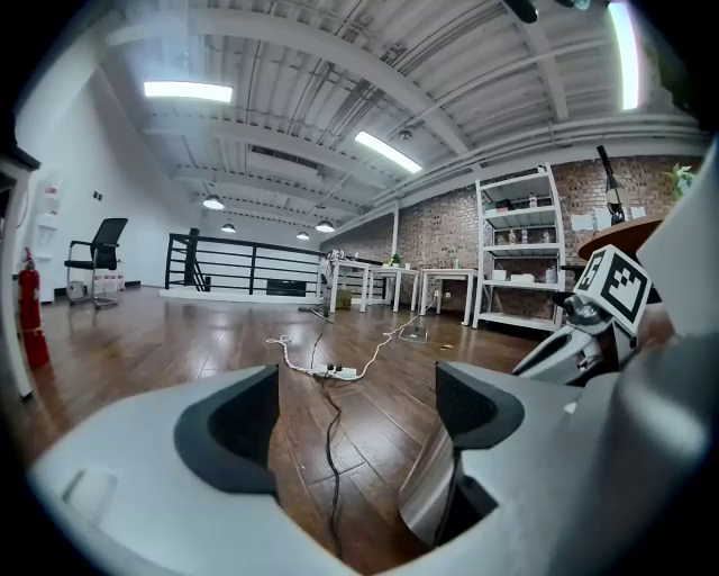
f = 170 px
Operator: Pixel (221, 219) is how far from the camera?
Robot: 188.7 in
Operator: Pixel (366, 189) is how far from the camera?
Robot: 164.3 in
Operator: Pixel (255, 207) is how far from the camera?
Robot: 197.4 in
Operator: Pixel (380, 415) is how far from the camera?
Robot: 20.0 in
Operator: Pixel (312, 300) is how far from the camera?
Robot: 118.8 in
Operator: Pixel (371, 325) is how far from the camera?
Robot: 70.5 in
